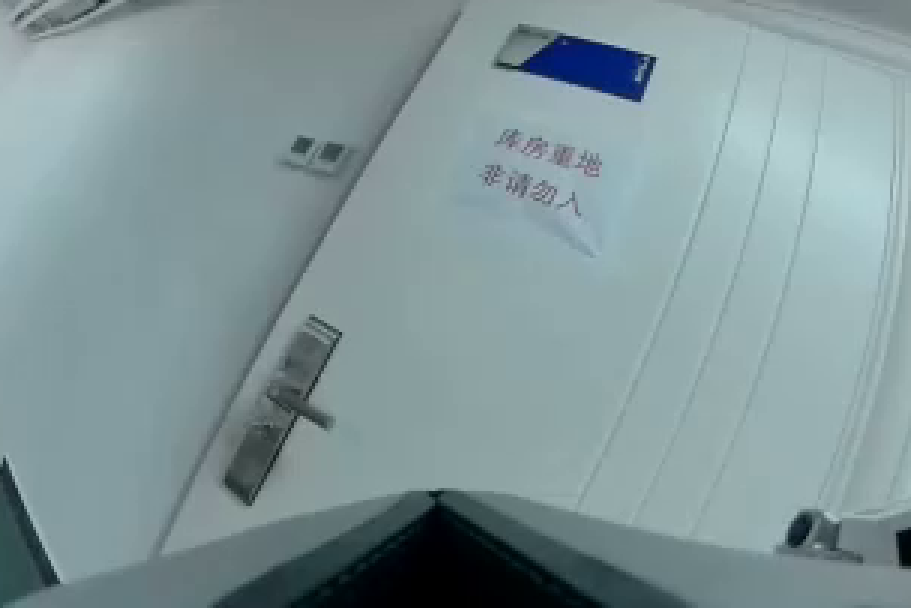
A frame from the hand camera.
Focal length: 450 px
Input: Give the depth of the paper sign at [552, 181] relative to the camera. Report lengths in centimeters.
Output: ~72.9 centimeters
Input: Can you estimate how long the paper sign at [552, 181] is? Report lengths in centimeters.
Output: ~27.9 centimeters
